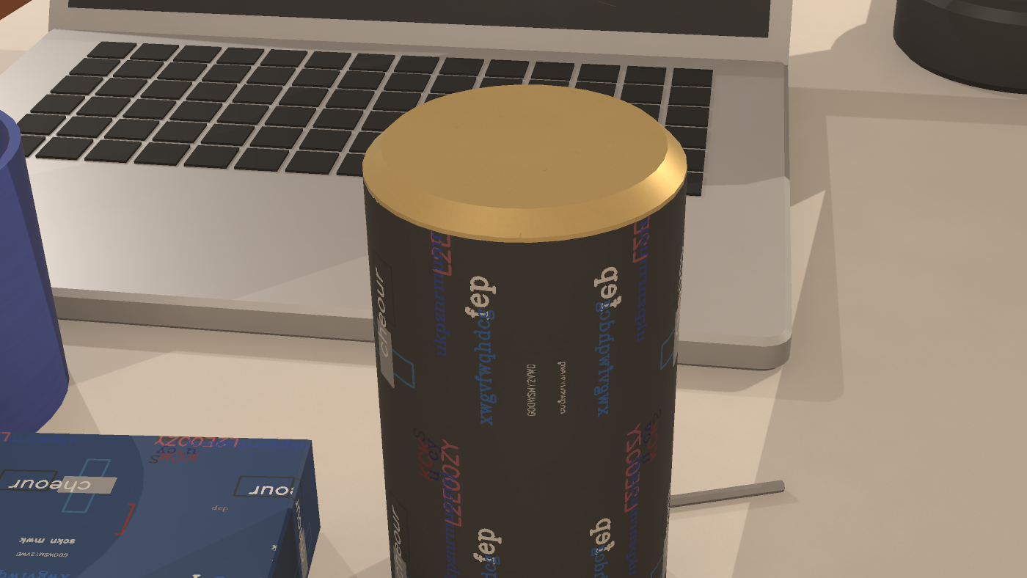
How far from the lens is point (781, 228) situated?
49.8cm

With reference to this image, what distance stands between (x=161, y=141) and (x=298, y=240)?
0.324ft

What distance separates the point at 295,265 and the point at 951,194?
9.41 inches

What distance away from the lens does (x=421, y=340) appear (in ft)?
0.974

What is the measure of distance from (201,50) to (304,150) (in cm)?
11.2

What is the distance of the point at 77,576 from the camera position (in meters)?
0.329

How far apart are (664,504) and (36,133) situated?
1.097 feet

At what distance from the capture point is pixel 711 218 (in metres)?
0.504

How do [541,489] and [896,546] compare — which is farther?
[896,546]

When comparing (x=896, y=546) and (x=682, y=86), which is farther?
(x=682, y=86)

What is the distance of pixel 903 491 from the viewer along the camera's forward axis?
1.305 feet

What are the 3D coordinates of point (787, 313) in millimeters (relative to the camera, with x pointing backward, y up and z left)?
(-453, -7, -83)

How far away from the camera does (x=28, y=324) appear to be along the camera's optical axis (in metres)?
0.413

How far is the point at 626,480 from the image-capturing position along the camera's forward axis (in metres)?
0.315

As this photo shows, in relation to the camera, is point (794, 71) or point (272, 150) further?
point (794, 71)

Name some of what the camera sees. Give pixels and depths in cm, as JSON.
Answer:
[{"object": "laptop", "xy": [285, 106], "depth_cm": 58.5}]

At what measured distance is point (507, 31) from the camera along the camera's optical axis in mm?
636

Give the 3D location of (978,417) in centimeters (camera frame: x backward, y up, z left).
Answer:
(-42.6, -3.7, -13.2)
